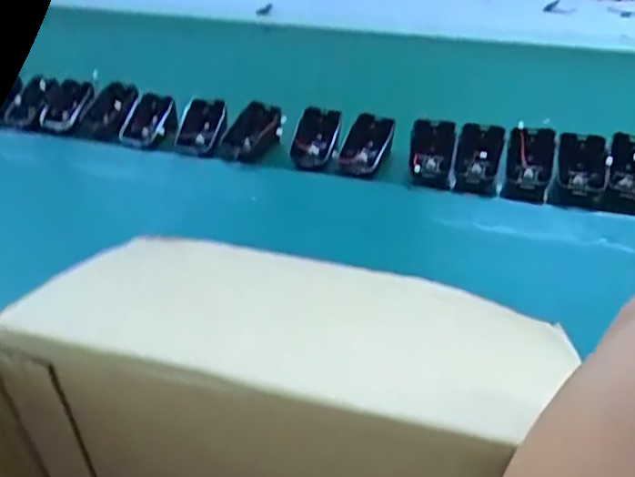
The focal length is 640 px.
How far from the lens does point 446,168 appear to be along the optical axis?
64.4 cm

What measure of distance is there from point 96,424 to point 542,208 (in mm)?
409

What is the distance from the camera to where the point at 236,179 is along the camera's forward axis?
2.353 ft

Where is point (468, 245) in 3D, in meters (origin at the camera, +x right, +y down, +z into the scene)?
(0.149, 0.007, 0.630)

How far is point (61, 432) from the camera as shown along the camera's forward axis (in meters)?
0.414

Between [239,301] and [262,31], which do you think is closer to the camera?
[239,301]

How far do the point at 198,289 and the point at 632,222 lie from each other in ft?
1.224

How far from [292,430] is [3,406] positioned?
0.603ft

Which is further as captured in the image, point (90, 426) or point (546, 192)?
point (546, 192)

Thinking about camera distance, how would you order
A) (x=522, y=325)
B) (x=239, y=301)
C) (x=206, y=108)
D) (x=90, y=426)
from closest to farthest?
(x=90, y=426) < (x=522, y=325) < (x=239, y=301) < (x=206, y=108)

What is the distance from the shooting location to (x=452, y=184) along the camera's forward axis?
2.104 ft

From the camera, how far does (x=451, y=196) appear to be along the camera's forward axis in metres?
0.609

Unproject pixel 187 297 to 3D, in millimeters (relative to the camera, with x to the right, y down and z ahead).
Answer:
(-106, 48, 519)

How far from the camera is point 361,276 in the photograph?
0.488 metres

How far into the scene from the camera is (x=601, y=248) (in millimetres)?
554

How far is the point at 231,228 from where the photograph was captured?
2.575 feet

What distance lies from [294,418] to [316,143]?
39.2 cm

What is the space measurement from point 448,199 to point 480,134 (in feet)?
0.305

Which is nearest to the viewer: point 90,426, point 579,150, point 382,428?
point 382,428

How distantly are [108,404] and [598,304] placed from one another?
44.8cm

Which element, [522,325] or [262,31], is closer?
[522,325]

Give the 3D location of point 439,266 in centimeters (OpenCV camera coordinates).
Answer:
(13.2, 3.0, 68.7)

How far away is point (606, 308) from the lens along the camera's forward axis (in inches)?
23.57
